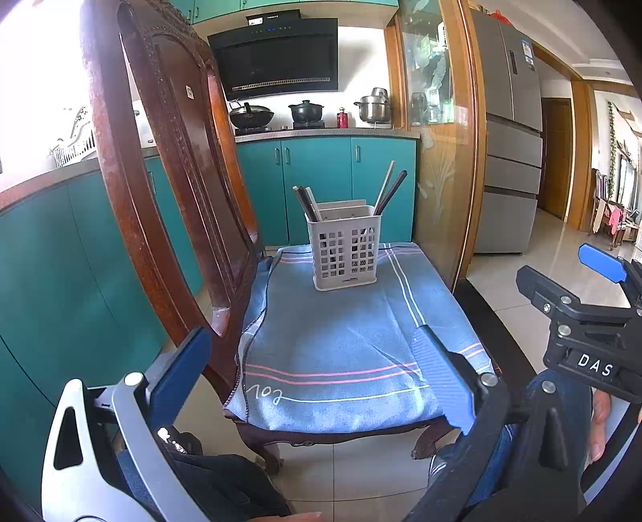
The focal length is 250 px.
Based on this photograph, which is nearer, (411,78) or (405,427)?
(405,427)

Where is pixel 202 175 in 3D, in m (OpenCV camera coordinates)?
(-0.158, -0.124, 0.322)

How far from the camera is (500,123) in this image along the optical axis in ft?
3.49

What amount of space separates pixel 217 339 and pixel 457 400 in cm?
26.0

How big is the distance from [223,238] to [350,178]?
1247mm

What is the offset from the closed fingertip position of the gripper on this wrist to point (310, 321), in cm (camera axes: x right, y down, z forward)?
(-0.1, 7.4, 29.7)

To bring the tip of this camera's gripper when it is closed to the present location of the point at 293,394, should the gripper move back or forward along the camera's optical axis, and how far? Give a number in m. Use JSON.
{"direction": "forward", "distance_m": 0.160}

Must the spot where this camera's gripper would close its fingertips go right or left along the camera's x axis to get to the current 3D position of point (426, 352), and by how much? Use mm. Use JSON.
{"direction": "right", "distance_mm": 50}

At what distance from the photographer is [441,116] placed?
1.01 meters

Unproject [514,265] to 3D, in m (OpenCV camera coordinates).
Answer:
(1.484, 0.043, 1.339)

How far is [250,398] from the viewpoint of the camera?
0.28 m

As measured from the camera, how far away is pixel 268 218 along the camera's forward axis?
5.182 ft

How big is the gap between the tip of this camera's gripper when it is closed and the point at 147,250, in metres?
0.15

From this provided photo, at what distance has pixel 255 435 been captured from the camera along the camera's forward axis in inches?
11.54

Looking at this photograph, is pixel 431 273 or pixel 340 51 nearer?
pixel 431 273

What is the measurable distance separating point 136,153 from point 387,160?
148.0 cm

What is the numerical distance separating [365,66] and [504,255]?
1867mm

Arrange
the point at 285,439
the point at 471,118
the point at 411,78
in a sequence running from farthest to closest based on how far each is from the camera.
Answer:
the point at 411,78, the point at 471,118, the point at 285,439

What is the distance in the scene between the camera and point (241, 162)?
4.621ft

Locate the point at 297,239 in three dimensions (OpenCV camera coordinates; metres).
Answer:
(-0.090, -0.133, 1.649)

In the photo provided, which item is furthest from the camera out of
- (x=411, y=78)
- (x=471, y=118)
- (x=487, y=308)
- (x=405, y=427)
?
(x=411, y=78)

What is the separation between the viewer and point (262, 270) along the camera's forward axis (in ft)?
1.87

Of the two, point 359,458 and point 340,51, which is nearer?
point 359,458

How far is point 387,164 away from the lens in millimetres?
1405

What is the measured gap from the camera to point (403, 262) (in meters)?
0.57

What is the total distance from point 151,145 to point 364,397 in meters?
1.16

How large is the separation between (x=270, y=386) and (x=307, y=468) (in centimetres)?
44.8
